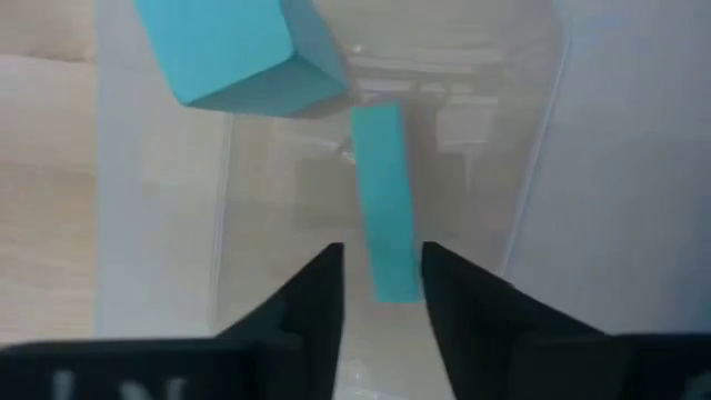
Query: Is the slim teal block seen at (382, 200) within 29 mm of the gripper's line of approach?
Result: yes
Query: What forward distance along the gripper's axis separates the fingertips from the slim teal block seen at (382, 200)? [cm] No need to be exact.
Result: 1
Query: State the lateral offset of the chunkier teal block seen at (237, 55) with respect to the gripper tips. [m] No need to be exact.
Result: 0.03 left
